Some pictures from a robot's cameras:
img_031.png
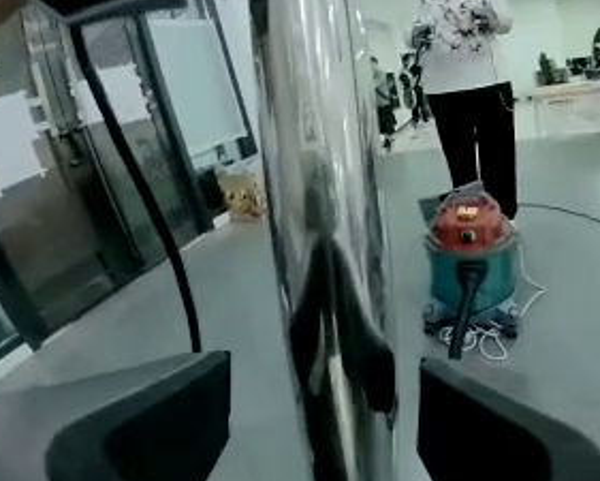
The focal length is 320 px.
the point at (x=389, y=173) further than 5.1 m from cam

no

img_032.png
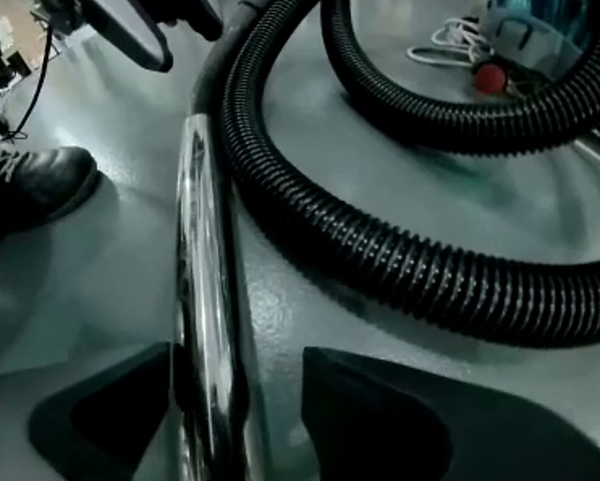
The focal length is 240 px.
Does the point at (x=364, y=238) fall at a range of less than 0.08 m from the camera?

no

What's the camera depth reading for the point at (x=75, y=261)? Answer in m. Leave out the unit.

0.15

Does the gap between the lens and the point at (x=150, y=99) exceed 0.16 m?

yes

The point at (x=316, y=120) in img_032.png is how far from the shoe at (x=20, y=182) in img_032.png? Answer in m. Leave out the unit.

0.34

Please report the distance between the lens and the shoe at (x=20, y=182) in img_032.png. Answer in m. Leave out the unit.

0.15

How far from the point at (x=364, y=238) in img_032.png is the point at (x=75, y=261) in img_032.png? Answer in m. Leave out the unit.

0.23

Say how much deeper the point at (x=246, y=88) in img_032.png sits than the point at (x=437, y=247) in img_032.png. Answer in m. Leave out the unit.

0.07

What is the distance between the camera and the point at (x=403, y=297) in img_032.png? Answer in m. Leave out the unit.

0.14

